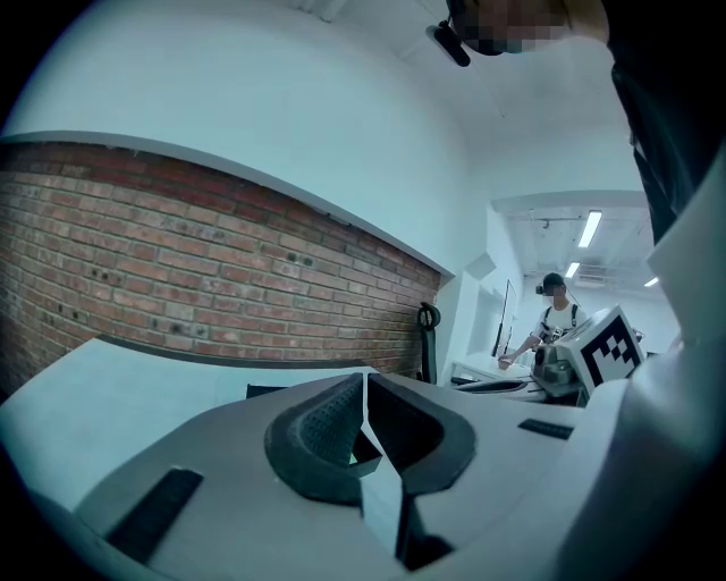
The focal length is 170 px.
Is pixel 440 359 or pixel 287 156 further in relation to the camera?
pixel 440 359

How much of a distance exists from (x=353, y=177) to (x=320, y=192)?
171 mm

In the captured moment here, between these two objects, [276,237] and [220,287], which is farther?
[276,237]

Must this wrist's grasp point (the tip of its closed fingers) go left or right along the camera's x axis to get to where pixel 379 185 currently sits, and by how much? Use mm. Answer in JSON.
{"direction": "right", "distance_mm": 63}

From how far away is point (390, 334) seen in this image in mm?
1033

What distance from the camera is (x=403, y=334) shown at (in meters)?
1.106

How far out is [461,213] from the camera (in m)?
1.218

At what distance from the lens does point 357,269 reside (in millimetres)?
846

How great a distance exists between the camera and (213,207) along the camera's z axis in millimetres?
451

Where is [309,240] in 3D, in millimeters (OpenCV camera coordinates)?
(-229, -211, 684)

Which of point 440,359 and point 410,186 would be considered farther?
point 440,359

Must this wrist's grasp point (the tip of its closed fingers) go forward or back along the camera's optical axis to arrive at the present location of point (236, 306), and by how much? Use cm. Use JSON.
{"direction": "forward", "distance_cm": 43.0}

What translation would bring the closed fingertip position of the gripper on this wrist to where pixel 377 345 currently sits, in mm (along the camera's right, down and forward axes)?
(70, 271, 862)

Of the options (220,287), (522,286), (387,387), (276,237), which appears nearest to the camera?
(387,387)

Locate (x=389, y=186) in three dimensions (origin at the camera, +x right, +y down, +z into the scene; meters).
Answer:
(0.124, -0.497, 0.744)

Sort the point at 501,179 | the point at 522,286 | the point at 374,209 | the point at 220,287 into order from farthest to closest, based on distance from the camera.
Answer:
the point at 522,286
the point at 501,179
the point at 374,209
the point at 220,287

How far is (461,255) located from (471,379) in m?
0.967

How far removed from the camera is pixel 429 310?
3.143ft

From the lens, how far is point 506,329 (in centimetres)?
209.7

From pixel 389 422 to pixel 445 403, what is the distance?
35mm

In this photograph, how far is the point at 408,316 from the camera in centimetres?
112.6

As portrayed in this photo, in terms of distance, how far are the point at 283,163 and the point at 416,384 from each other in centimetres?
67.0

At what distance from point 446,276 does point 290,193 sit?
1.196 metres

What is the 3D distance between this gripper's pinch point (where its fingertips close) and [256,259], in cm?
63.6

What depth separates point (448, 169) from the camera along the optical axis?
107.9 centimetres

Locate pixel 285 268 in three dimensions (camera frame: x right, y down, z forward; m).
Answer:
(-0.310, -0.086, 0.640)

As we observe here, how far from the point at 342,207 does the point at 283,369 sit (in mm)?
668
